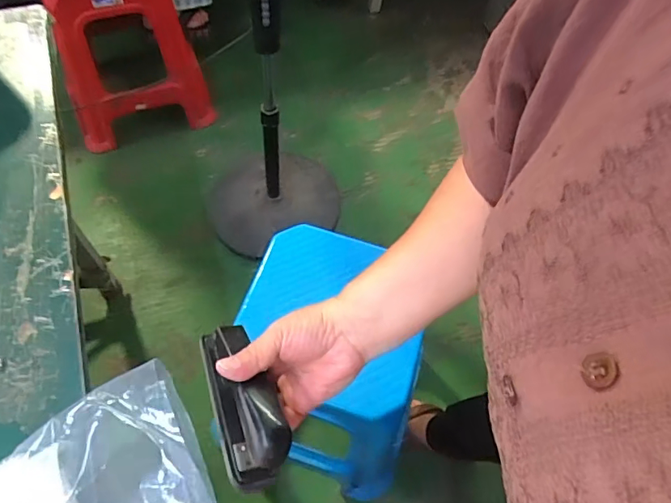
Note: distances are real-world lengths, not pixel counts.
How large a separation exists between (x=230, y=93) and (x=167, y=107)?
0.691ft

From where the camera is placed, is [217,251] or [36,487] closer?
[36,487]

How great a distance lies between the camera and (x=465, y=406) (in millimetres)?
1019

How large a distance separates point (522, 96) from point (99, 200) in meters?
1.344

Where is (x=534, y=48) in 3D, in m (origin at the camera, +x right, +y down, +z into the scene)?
(0.099, -0.101, 0.248)

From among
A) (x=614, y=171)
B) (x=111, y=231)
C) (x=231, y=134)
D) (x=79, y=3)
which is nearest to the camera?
(x=614, y=171)

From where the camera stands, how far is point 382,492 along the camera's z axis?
3.618 feet

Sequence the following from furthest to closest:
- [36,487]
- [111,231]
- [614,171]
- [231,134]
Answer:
[231,134], [111,231], [36,487], [614,171]

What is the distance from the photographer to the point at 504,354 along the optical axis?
0.217 meters

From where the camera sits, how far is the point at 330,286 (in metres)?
0.818

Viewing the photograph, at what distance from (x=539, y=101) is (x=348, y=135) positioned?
4.589 ft

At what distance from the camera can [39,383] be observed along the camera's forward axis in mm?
456

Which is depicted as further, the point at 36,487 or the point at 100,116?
the point at 100,116

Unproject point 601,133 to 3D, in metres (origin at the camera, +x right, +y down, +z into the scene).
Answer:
(0.101, -0.045, 0.191)

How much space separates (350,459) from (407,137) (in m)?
1.083

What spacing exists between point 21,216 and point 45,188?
41 millimetres

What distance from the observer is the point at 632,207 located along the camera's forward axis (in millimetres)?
175

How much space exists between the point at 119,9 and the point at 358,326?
115.4cm

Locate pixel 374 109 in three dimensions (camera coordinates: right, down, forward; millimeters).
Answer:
(132, -485, 1690)

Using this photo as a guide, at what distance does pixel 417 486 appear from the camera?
1.115m

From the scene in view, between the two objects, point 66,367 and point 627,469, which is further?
point 66,367

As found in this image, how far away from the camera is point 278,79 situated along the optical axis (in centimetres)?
168.1

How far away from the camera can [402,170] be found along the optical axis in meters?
1.597
